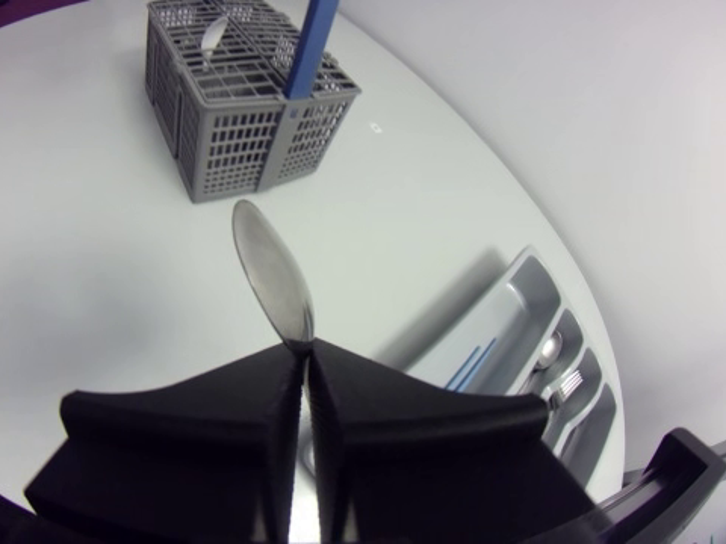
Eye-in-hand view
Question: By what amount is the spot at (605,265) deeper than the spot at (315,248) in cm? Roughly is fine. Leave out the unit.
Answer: 23

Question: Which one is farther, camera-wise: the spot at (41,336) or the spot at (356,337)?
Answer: spot at (356,337)

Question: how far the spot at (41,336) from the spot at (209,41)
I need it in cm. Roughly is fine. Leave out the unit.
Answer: 28

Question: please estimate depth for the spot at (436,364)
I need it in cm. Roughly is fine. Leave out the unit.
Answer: 33

